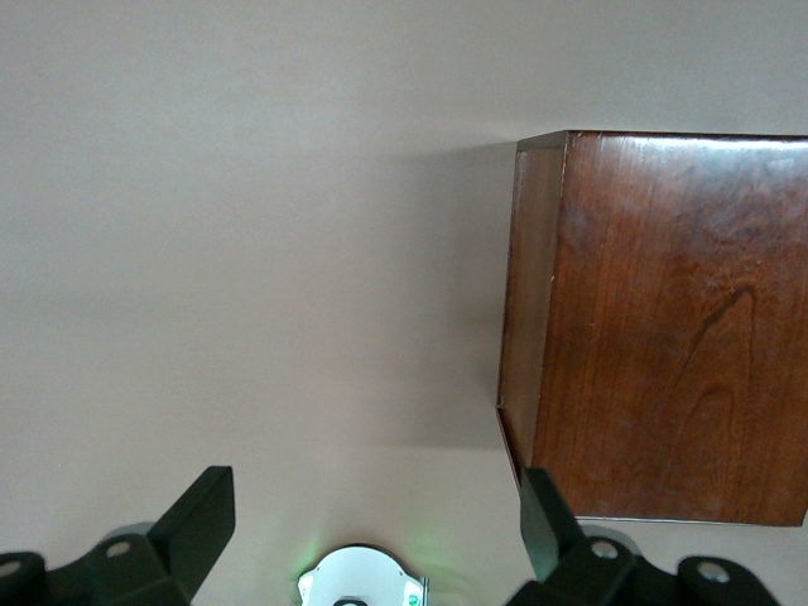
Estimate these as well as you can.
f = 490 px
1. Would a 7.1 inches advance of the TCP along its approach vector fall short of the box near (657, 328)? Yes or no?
yes
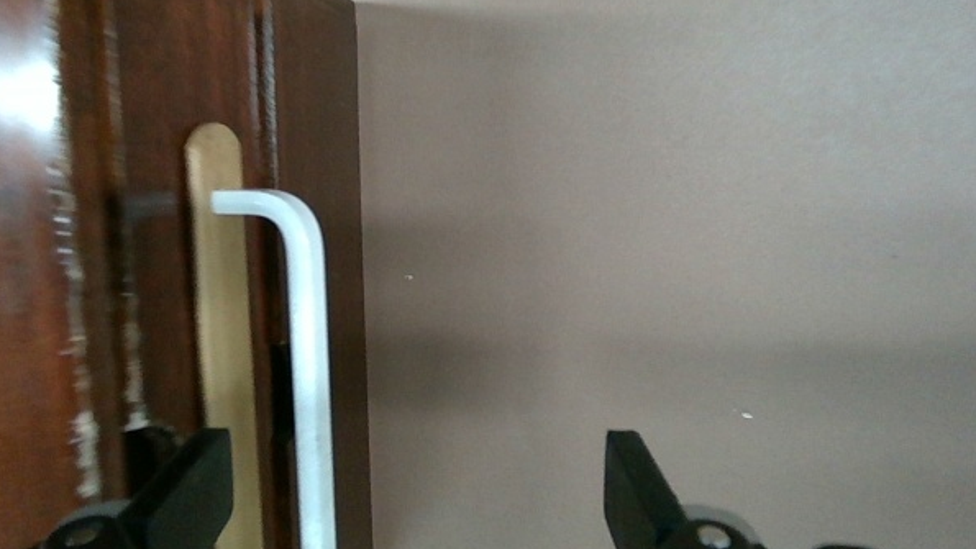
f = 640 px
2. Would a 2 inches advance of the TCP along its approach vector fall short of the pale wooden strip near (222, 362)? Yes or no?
no
